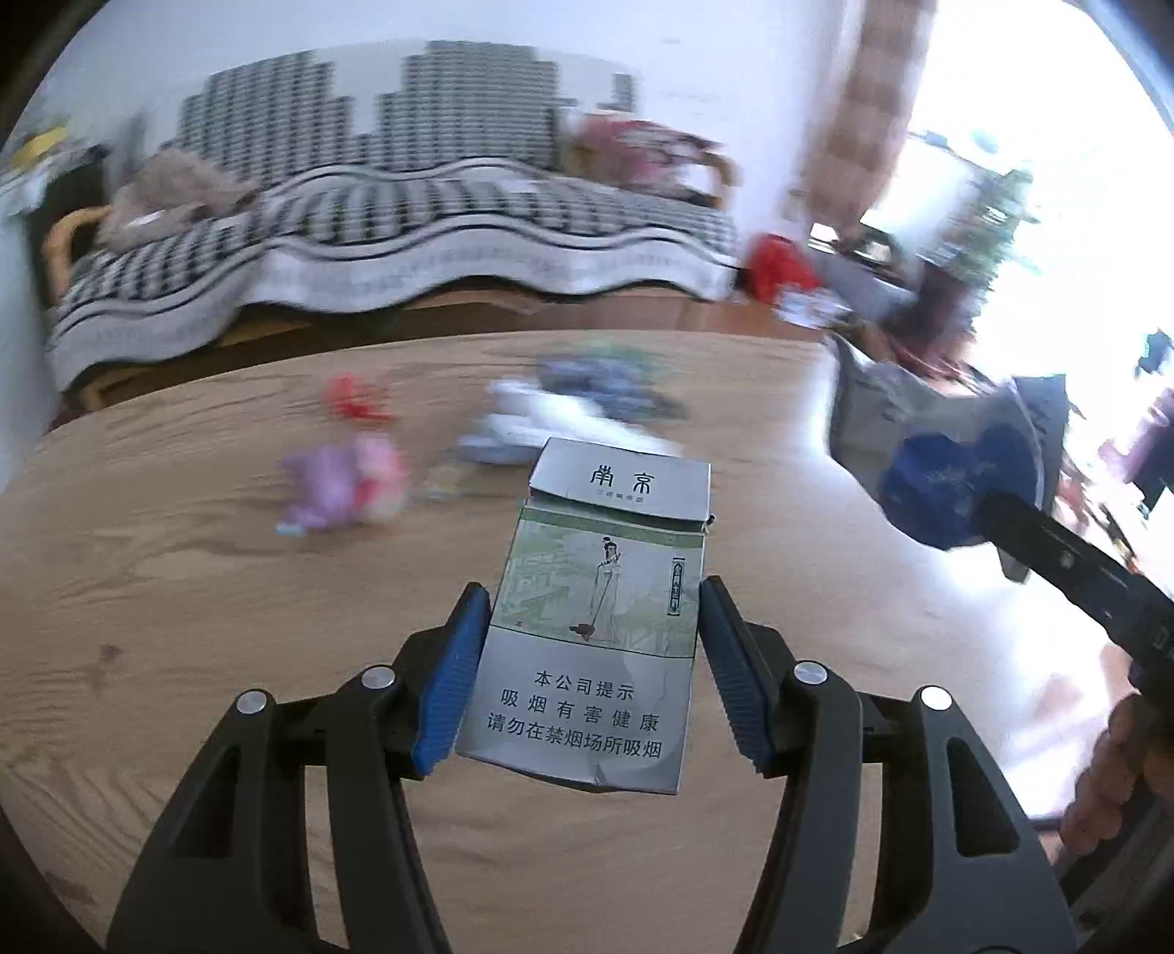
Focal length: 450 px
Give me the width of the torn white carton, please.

5.4 cm

